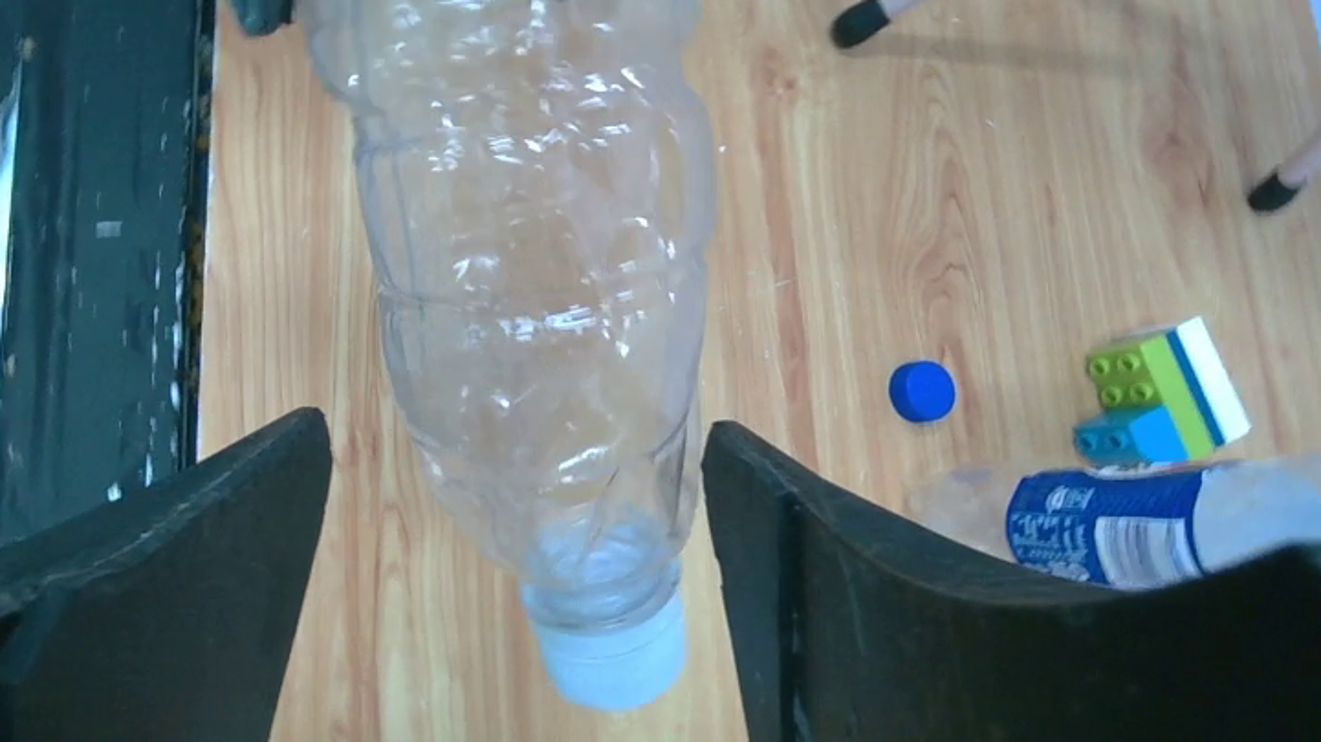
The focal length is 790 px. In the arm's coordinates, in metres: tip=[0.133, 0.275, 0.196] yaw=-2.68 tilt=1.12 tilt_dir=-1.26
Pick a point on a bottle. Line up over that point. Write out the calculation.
Bottle: pixel (502, 15)
Spot straight below the gripper: (514, 431)
Offset right in the picture ≈ -0.017 m
Offset up in the picture ≈ 0.047 m
Picture right, in the arm's axes = (cos(yaw), sin(yaw)) = (cos(-2.68), sin(-2.68)) = (-0.895, -0.445)
Picture up, in the arm's axes = (-sin(yaw), cos(yaw)) = (0.445, -0.895)
Move = offset right · picture right + offset up · picture up = -0.017 · (-0.895, -0.445) + 0.047 · (0.445, -0.895) = (0.036, -0.034) m
Goal = tip + move = (0.133, 0.275) + (0.036, -0.034) = (0.169, 0.241) m
Length of the move = √(0.036² + (-0.034)²) = 0.050 m
Lined up before the move (within 0.02 m)? 0.050 ≥ 0.02, so no
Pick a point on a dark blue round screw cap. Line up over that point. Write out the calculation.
Dark blue round screw cap: pixel (922, 391)
Spot straight below the gripper: (514, 431)
Offset right in the picture ≈ 0.245 m
Offset up in the picture ≈ 0.041 m
Picture right, in the arm's axes = (cos(yaw), sin(yaw)) = (cos(-2.68), sin(-2.68)) = (-0.895, -0.445)
Picture up, in the arm's axes = (-sin(yaw), cos(yaw)) = (0.445, -0.895)
Move = offset right · picture right + offset up · picture up = 0.245 · (-0.895, -0.445) + 0.041 · (0.445, -0.895) = (-0.201, -0.146) m
Goal = tip + move = (0.133, 0.275) + (-0.201, -0.146) = (-0.068, 0.129) m
Length of the move = √((-0.201)² + (-0.146)²) = 0.248 m
Lined up before the move (within 0.02 m)? 0.248 ≥ 0.02, so no
